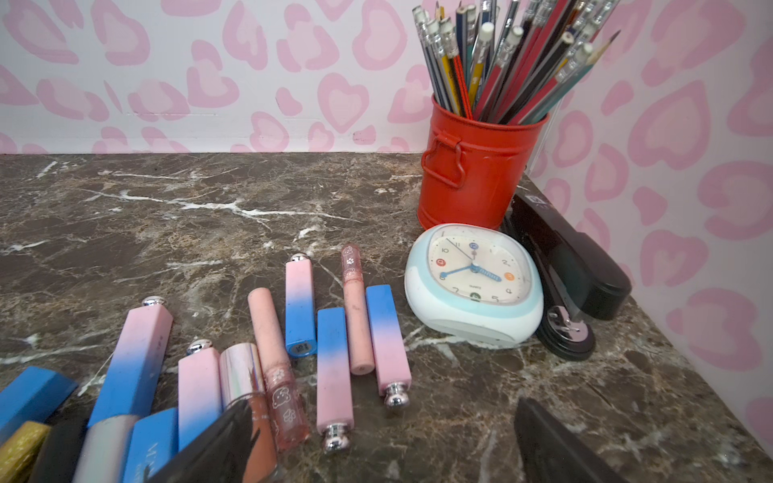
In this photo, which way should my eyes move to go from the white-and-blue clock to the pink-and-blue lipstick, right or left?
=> left
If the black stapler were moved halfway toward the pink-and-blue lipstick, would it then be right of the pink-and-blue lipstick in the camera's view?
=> yes
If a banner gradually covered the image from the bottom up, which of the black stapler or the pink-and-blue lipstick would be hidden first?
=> the pink-and-blue lipstick
